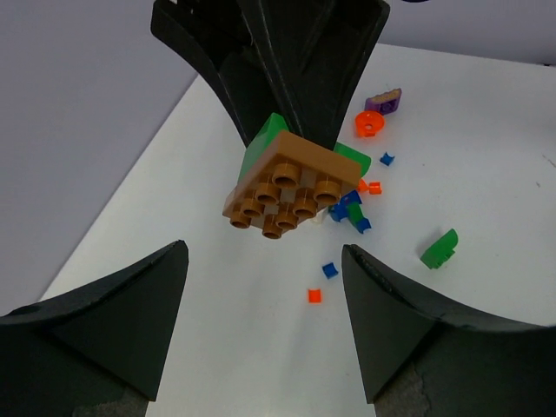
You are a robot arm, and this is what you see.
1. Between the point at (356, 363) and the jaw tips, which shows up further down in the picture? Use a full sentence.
The point at (356, 363) is further down in the picture.
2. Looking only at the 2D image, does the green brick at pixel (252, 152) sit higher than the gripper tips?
Yes.
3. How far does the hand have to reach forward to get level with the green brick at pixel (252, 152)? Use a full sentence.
The axial distance from the jaws to the green brick at pixel (252, 152) is 1.1 inches.
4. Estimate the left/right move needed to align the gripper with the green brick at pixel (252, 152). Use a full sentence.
The off-center distance of the green brick at pixel (252, 152) from the gripper centerline is 0.2 inches to the left.
